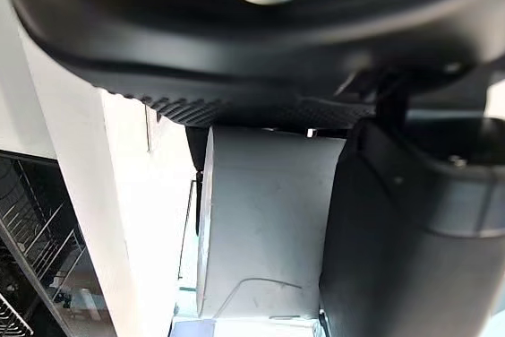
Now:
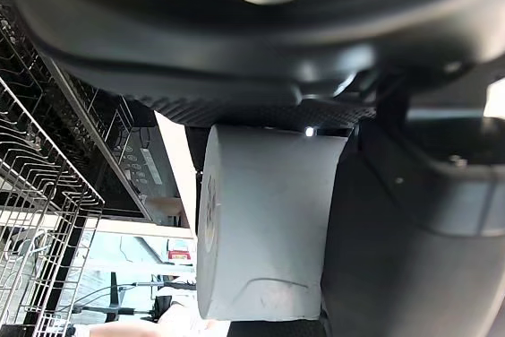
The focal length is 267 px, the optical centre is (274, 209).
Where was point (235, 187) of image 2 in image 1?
moved
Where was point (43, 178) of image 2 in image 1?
out of view
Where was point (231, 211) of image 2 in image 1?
moved
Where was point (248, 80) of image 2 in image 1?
on the gripper
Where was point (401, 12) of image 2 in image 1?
on the gripper
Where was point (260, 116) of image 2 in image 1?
on the gripper
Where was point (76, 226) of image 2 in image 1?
out of view
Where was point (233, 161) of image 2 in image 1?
moved
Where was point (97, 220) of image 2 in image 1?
out of view
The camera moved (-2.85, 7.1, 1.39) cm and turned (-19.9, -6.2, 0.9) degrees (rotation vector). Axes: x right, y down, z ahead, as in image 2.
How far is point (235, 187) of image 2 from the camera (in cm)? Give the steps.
Match in image 1: it moved, so can't triangulate
Estimated depth ≈ 7.1 cm
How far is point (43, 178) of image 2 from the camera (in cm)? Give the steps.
Match in image 1: out of view, so can't triangulate
Estimated depth ≈ 53.4 cm
